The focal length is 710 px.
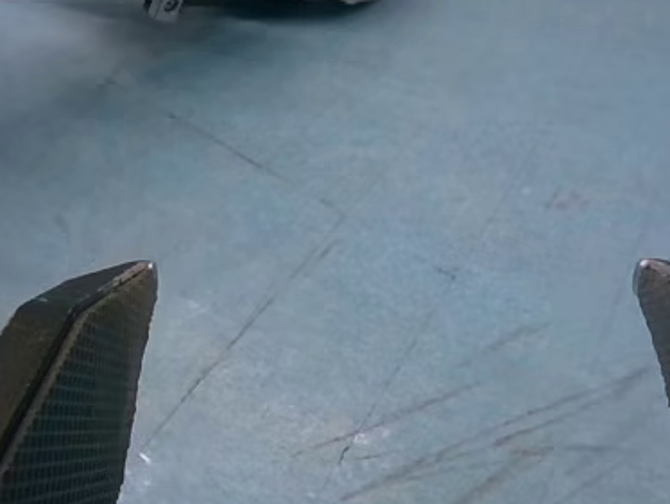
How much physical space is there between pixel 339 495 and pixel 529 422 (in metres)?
0.049

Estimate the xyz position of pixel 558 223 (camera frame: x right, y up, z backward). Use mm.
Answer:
(69, 9, -221)

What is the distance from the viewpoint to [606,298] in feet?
0.660

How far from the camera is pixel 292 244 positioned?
0.214 m

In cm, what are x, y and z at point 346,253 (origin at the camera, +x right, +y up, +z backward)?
(0.3, 0.0, -21.1)

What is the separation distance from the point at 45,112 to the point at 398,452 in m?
0.183

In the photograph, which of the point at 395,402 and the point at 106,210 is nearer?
the point at 395,402

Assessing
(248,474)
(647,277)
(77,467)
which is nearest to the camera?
(77,467)

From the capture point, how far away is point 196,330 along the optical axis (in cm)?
19.2

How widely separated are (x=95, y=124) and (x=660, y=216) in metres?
0.195

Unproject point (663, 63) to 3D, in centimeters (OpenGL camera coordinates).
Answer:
(13.5, 7.7, -28.9)

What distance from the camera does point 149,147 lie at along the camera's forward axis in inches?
9.64

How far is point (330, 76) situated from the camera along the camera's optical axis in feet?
0.903

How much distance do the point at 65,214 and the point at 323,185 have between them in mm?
83

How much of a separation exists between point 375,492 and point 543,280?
0.266 ft

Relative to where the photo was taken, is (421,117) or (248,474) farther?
(421,117)

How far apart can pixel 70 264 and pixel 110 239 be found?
14 millimetres

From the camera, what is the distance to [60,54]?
0.287 m

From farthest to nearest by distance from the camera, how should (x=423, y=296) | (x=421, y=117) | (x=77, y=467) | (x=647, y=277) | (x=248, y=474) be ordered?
(x=421, y=117)
(x=423, y=296)
(x=248, y=474)
(x=647, y=277)
(x=77, y=467)

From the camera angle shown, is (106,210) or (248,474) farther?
(106,210)

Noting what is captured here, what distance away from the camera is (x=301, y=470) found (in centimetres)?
16.4

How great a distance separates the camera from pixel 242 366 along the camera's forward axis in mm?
184

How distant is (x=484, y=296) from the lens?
202 millimetres
